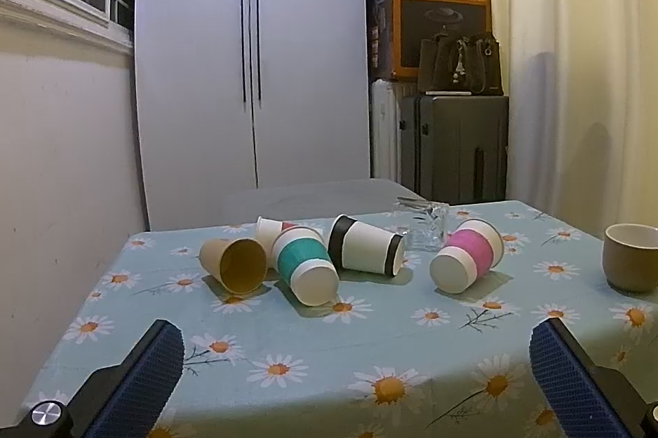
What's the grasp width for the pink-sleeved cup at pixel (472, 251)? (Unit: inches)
2.5 in, roughly.

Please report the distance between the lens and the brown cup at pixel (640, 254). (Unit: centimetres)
It's 44.8 cm away.

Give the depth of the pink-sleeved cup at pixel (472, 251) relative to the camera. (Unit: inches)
20.3 in from the camera.

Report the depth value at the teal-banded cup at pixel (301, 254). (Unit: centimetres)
Close to 50.9 cm.

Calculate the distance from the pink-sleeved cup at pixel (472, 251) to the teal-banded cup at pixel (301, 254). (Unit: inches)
Approximately 8.1 in.

